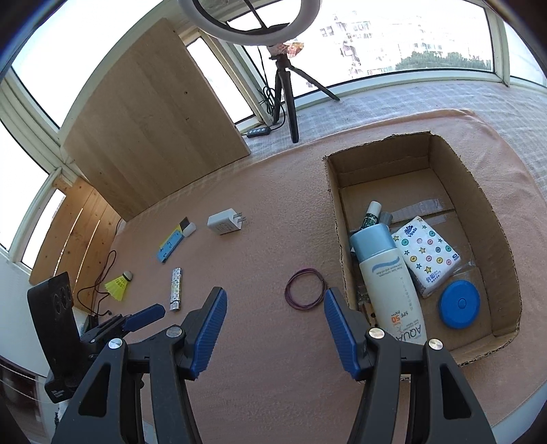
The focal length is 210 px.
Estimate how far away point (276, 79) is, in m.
0.364
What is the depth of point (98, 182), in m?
0.515
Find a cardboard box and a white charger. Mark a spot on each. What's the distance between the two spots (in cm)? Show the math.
Cardboard box: at (414, 175), depth ≈ 24.5 cm
White charger: at (226, 221), depth ≈ 32.9 cm
Difference across the image ≈ 28.4 cm
Depth difference = 32.9 - 24.5 = 8.4 cm
Distance = √(difference across the image² + depth difference²) = √(28.4² + 8.4²) = 29.6 cm
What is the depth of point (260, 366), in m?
0.220
